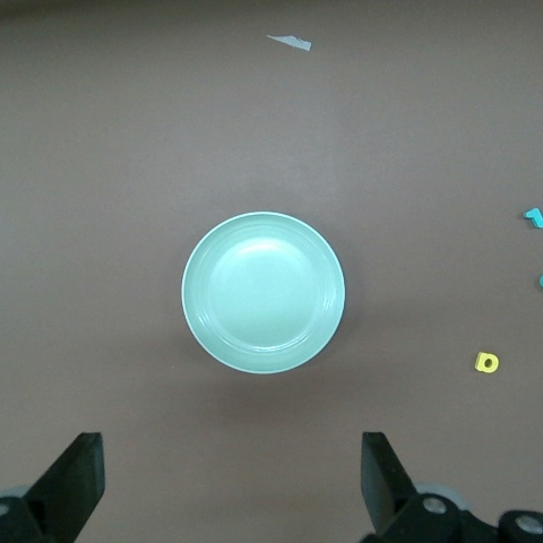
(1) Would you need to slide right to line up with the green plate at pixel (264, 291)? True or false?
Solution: true
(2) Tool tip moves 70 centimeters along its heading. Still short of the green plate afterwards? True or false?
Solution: false
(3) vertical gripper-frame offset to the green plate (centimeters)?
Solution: up by 1.0 centimeters
